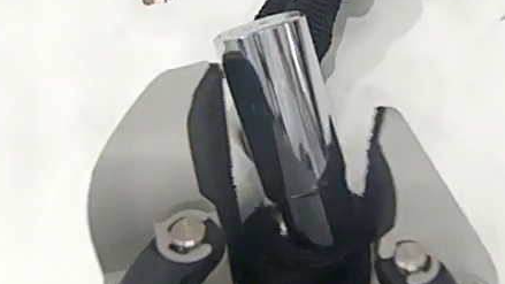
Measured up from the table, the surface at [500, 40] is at 0.0 cm.
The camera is 13.4 cm above the table.
